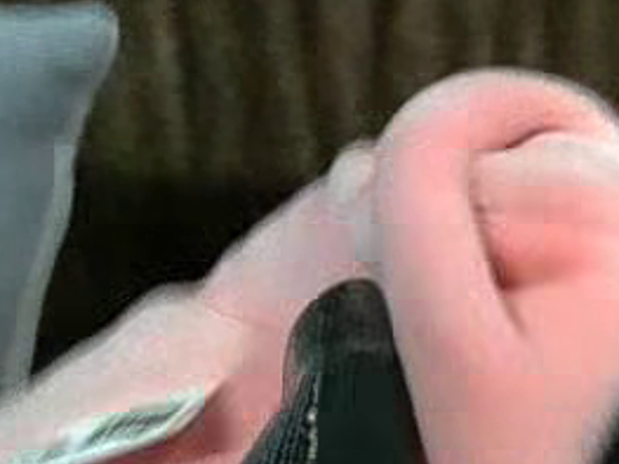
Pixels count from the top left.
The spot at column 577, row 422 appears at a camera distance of 6.2 centimeters.
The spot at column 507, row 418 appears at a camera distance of 6.2 centimeters.
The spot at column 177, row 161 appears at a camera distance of 47.0 centimeters.
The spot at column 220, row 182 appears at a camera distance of 47.0 centimeters.
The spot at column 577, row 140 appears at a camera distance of 7.6 centimeters.
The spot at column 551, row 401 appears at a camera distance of 6.2 centimeters.
